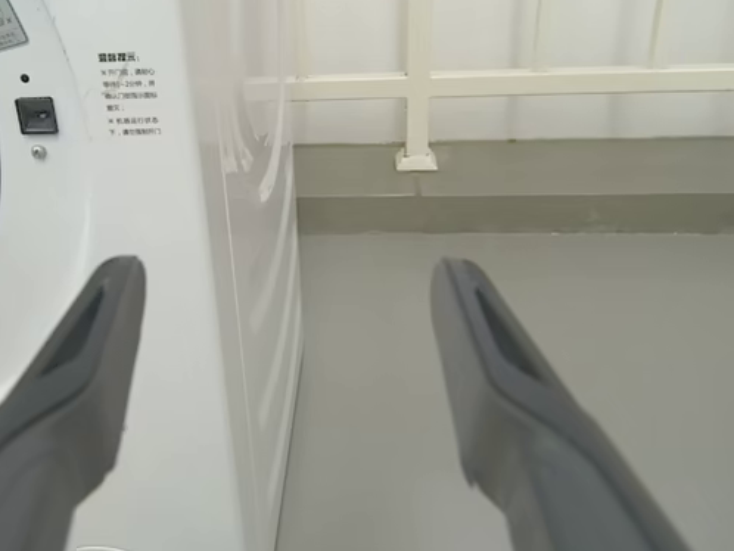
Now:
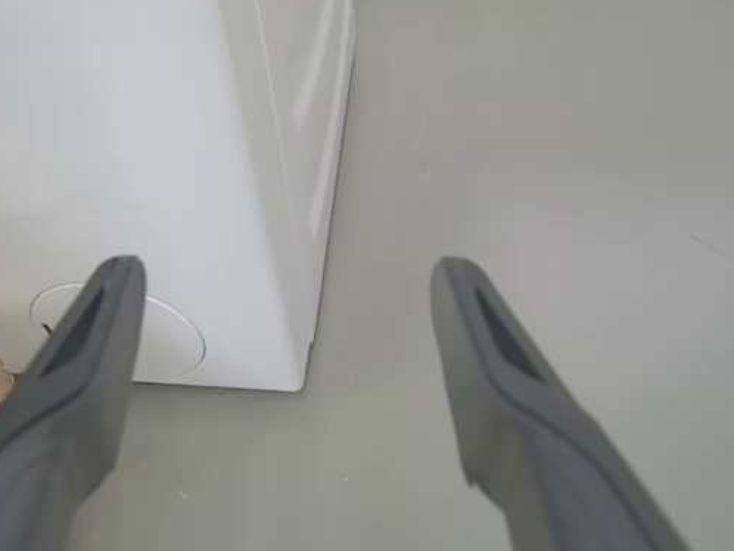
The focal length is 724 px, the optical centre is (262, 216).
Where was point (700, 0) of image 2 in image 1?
[571, 321]
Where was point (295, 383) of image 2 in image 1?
out of view
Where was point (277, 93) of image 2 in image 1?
[251, 405]
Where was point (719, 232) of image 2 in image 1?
hidden
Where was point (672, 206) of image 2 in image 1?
hidden
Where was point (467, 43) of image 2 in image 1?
[394, 348]
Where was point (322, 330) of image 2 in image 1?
out of view
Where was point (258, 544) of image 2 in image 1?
out of view
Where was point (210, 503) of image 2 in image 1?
out of view
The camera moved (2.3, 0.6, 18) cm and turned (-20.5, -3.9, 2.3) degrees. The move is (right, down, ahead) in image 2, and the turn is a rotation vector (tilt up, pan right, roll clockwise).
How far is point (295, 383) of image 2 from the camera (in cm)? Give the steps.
In image 1: out of view, so can't triangulate
Estimated depth: about 46.0 cm
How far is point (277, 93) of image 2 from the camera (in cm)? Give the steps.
In image 1: (251, 405)
Lens distortion: small
Without the rotation = (251, 405) rotated by (20.5, 3.9, -2.3) degrees = (303, 141)
Parallax in y = 141 - 93 = 48 px
Pixels from centre = 141 - 216 = -75 px
Depth = (focal length * move down - pixels from centre * move ahead) / parallax = (724 * 0.6 - (-75) * 18) / 48 = (434.4 - (-1350)) / 48 = 1784.4 / 48 = 37.2 cm
